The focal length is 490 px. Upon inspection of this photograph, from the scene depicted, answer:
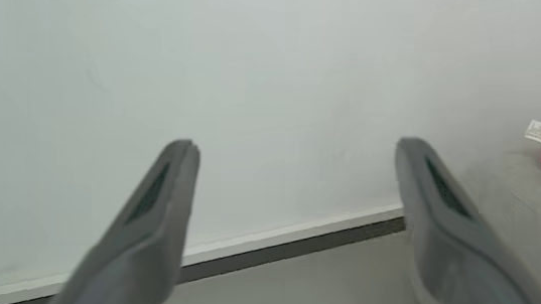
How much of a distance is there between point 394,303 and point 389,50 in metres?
0.427

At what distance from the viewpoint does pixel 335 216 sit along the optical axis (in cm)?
90.0

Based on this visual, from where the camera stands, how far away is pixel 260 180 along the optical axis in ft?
2.570

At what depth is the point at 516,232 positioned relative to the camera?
553 millimetres

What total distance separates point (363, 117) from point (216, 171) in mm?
254

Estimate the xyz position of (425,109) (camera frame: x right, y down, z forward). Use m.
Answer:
(0.270, -0.075, 0.843)

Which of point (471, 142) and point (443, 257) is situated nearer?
point (443, 257)

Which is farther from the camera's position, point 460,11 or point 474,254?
point 460,11

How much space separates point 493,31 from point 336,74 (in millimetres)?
300

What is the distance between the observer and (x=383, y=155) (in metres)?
0.862

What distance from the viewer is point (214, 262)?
836mm

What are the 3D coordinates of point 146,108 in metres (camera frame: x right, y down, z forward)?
(-0.160, -0.057, 0.638)

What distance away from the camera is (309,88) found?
722mm

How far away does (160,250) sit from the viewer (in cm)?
8.7

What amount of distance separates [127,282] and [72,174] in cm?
61.7

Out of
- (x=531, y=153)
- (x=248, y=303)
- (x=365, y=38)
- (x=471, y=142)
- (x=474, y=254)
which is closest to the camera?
(x=474, y=254)

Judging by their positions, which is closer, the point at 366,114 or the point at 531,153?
the point at 531,153

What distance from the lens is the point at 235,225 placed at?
81.6cm

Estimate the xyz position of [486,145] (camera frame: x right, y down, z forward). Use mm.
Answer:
(428, -13, 960)

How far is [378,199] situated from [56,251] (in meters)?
0.548

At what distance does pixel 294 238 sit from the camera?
86.9 centimetres

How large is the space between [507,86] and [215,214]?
1.912 ft

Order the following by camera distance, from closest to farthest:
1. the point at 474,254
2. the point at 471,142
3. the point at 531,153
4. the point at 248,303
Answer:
1. the point at 474,254
2. the point at 531,153
3. the point at 248,303
4. the point at 471,142
